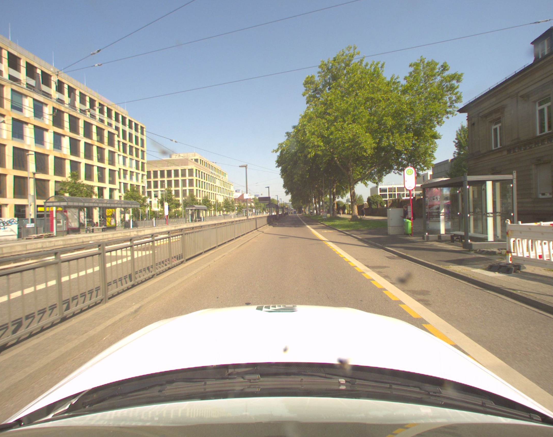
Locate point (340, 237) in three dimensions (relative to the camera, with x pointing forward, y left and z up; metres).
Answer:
(15.39, -3.91, -1.15)

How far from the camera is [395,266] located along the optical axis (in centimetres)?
733

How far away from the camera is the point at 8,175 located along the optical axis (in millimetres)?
30828

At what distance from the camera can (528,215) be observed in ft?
53.5

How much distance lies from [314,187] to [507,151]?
42.7 m

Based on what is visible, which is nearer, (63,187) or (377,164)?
(377,164)

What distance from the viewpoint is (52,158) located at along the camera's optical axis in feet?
120

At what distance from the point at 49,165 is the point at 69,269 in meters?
42.0

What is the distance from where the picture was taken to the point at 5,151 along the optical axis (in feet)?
101

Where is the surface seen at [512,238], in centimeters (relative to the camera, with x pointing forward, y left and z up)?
(597, -557, -46)

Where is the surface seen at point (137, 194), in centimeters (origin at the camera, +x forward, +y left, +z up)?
(4636, 2628, 459)

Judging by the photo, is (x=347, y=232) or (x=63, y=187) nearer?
(x=347, y=232)

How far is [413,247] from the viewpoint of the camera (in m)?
9.89

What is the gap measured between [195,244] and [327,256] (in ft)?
14.7

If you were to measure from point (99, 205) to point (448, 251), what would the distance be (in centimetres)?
2402

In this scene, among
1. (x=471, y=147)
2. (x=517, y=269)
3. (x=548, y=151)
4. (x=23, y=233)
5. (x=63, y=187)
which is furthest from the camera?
(x=63, y=187)

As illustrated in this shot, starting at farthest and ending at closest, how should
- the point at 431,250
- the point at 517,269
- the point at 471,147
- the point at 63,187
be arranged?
the point at 63,187, the point at 471,147, the point at 431,250, the point at 517,269

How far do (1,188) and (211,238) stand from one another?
1525 inches

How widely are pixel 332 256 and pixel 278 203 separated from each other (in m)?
43.5

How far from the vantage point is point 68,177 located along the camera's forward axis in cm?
3931

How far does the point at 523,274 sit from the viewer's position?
221 inches

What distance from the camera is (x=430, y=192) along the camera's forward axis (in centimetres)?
1217

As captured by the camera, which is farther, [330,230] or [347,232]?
[330,230]
